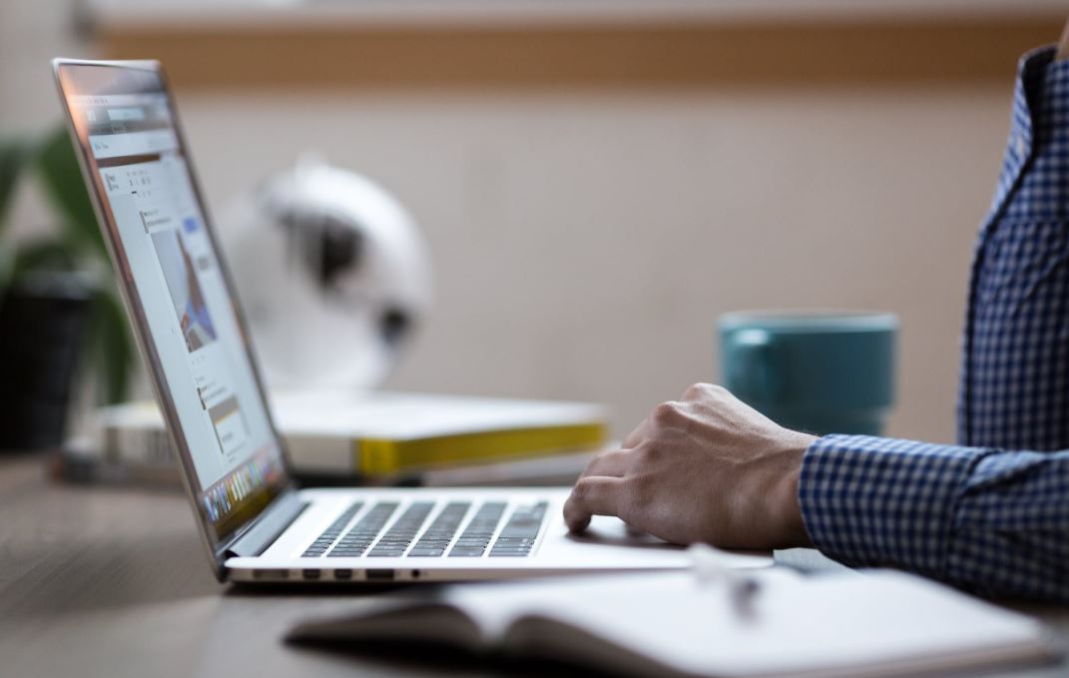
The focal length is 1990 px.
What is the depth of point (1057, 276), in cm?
95.6
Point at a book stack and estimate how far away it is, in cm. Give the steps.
Pixel: (372, 441)
Edges: (64, 450), (607, 433)
Span in pixels = sqrt((607 - 64)^2 + (450 - 433)^2) = 543 px
Physical span ≈ 31.9 cm
Distance = focal length * physical span / span in pixels = 1990 * 31.9 / 543 = 116.9 cm
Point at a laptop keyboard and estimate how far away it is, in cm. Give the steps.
Pixel: (433, 533)
Edges: (304, 551), (540, 525)
Span in pixels = sqrt((540 - 304)^2 + (551 - 525)^2) = 237 px
Physical span ≈ 10.4 cm
Distance = focal length * physical span / span in pixels = 1990 * 10.4 / 237 = 87.3 cm
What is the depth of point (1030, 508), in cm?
76.6
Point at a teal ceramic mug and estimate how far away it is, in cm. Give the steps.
Pixel: (813, 367)
Edges: (722, 350), (892, 380)
Span in pixels = sqrt((892 - 722)^2 + (380 - 350)^2) = 173 px
Physical span ≈ 8.9 cm
Distance = focal length * physical span / span in pixels = 1990 * 8.9 / 173 = 102.4 cm
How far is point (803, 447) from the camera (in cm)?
82.3
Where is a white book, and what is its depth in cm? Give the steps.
Pixel: (711, 622)
Edges: (304, 622), (1058, 649)
Span in pixels = sqrt((1058 - 304)^2 + (649 - 622)^2) = 754 px
Physical span ≈ 25.5 cm
Distance = focal length * physical span / span in pixels = 1990 * 25.5 / 754 = 67.3 cm
